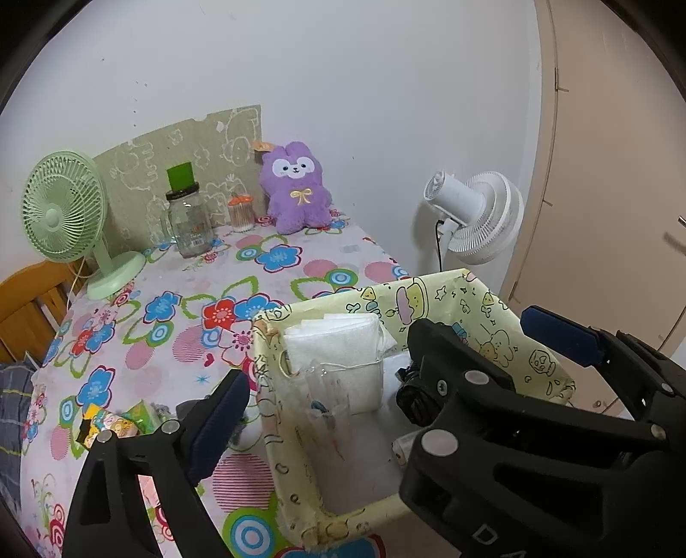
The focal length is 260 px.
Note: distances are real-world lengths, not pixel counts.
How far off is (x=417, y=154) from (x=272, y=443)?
0.796 metres

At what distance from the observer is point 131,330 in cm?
30.9

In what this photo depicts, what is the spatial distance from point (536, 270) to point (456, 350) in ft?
3.974

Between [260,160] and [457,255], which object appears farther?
[457,255]

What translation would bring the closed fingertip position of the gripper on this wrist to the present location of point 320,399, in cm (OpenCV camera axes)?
(-1.4, 2.0, 0.8)

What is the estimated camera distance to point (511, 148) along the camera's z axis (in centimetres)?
76.8

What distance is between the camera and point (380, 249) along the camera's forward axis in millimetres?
465

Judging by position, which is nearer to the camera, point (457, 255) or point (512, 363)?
point (512, 363)

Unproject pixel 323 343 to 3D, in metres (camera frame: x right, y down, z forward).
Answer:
(-0.015, 0.030, 0.180)

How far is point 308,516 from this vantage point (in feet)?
0.285

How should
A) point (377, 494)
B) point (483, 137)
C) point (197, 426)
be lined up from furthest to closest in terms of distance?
point (483, 137), point (377, 494), point (197, 426)

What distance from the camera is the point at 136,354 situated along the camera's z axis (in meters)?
0.273

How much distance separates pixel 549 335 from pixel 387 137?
0.684 meters

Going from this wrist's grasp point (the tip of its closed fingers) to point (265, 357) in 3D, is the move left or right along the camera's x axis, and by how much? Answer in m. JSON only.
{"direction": "left", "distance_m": 0.051}

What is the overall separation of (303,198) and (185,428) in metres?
0.502

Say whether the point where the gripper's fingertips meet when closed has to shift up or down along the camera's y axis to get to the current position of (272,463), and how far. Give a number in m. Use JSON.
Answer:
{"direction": "down", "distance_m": 0.043}

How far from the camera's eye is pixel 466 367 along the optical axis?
78 mm

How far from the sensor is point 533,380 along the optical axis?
162 millimetres

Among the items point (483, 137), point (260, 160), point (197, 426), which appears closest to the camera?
point (197, 426)

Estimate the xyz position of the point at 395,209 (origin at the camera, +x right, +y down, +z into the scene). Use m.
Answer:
(0.153, -0.277, 0.766)

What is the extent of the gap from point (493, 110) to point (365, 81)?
20.09 inches

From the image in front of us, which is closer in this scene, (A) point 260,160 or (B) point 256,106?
(B) point 256,106

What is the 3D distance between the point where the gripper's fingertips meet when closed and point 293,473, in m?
0.060

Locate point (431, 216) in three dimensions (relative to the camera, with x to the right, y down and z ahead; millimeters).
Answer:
(289, -281, 834)

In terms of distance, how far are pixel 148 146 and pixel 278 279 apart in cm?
46.9

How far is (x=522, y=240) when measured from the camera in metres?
1.001

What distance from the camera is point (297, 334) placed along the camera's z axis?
18.2cm
